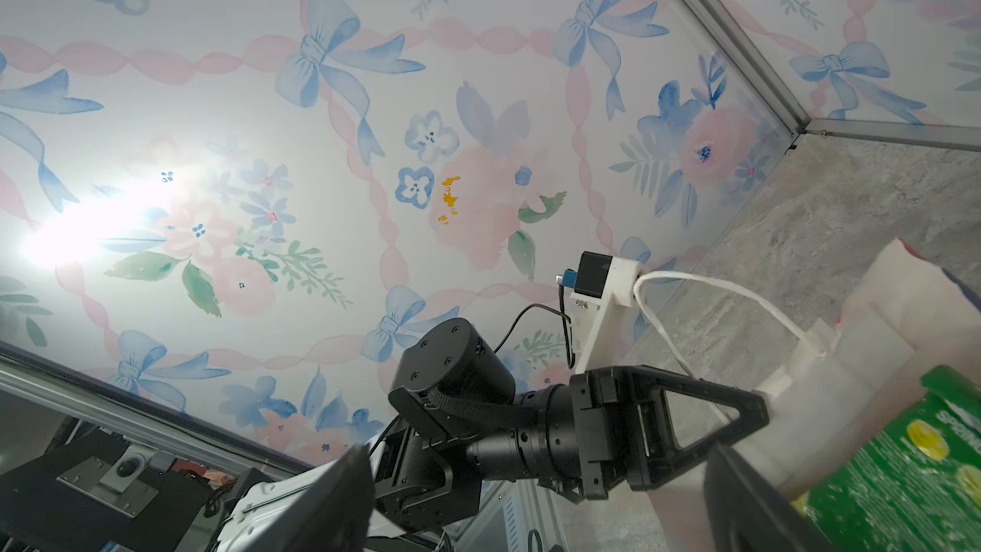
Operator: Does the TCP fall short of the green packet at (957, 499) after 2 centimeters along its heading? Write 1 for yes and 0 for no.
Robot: 1
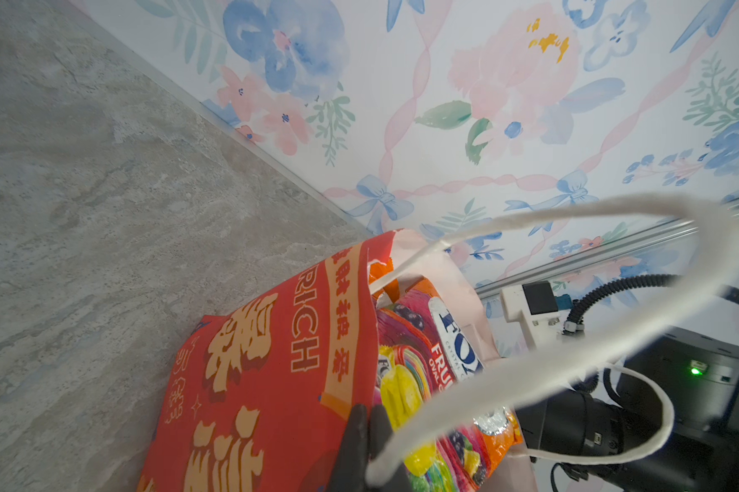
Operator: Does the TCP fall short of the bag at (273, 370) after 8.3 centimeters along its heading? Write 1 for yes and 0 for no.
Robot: 0
